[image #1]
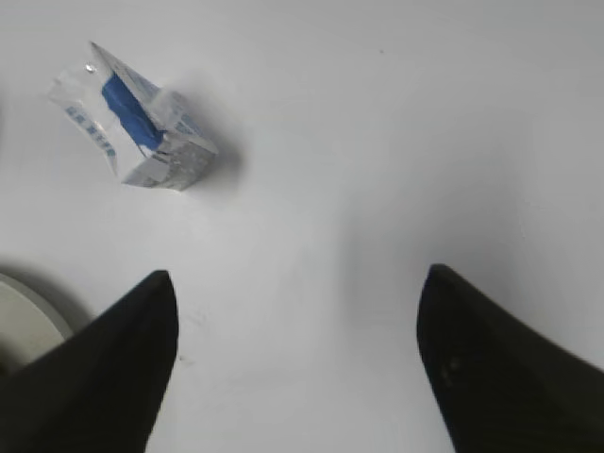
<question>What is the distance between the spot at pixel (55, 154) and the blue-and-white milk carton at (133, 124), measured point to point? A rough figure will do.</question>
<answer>13 centimetres</answer>
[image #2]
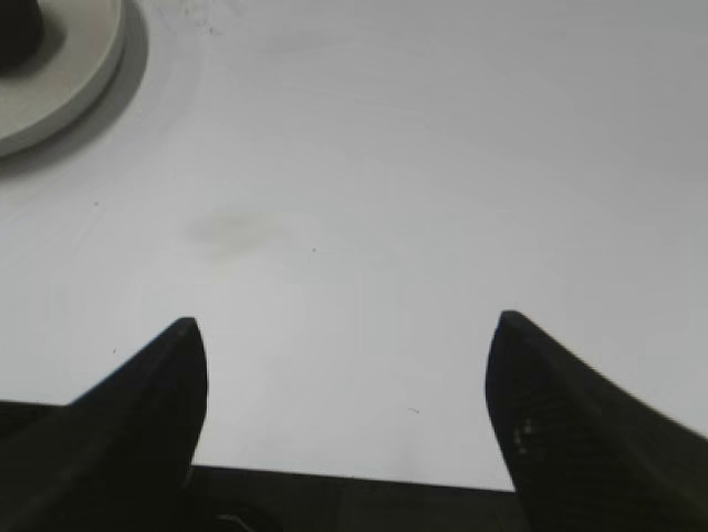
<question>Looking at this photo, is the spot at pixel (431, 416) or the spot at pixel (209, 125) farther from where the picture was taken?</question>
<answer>the spot at pixel (209, 125)</answer>
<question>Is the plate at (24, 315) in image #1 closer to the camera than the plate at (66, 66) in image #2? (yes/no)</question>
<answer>yes</answer>
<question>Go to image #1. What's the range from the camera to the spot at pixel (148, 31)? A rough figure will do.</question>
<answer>32 centimetres</answer>
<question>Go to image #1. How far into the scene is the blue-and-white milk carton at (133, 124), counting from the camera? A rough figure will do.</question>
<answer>23 centimetres</answer>
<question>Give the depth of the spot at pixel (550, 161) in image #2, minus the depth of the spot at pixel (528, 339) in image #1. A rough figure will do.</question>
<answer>27 centimetres</answer>
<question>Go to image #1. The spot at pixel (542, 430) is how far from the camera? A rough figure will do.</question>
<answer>7 centimetres</answer>
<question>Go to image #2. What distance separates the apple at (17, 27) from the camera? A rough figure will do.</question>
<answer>38 centimetres</answer>
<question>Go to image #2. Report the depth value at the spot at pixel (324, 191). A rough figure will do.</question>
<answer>35 centimetres</answer>
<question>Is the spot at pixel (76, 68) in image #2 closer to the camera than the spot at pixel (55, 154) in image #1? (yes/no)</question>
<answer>no</answer>
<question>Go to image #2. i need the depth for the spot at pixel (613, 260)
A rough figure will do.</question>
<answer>33 centimetres</answer>
